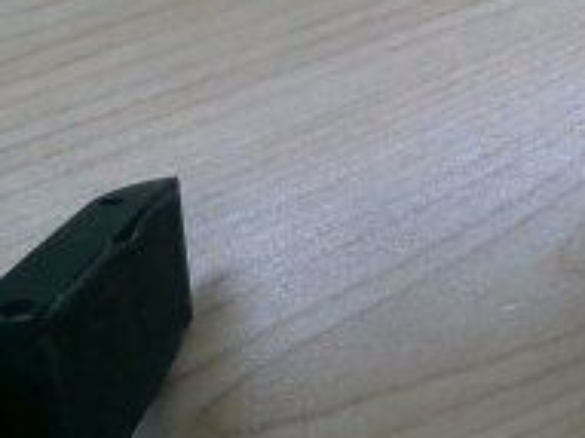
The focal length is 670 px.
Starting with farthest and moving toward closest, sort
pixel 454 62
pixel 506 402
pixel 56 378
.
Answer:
pixel 454 62 > pixel 506 402 > pixel 56 378

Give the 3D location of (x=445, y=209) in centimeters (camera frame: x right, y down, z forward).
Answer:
(2.6, -0.2, 10.9)

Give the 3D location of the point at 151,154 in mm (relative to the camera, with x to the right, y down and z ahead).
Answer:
(-24, -11, 120)

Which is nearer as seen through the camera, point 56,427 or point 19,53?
point 56,427

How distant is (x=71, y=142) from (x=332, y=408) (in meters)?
0.065

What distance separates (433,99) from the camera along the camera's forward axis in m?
0.119

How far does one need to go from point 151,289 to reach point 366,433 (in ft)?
0.124

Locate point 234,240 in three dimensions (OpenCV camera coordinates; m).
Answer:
(-0.009, 0.003, 0.111)

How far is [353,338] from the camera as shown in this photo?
102mm

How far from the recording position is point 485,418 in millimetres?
95

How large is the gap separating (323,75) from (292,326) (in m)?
0.048

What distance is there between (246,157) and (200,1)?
38 millimetres

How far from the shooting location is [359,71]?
12.3cm

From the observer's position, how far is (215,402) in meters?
0.101

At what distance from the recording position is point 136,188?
0.089 m

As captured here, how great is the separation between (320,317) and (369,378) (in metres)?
0.012

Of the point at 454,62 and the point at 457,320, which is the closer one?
the point at 457,320

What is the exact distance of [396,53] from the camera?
12.4 centimetres

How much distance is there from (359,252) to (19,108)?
0.068m

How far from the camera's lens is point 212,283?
109 millimetres

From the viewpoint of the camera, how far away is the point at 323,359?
3.99 inches

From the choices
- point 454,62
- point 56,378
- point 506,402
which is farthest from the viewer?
point 454,62

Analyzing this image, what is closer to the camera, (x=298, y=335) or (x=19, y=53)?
(x=298, y=335)
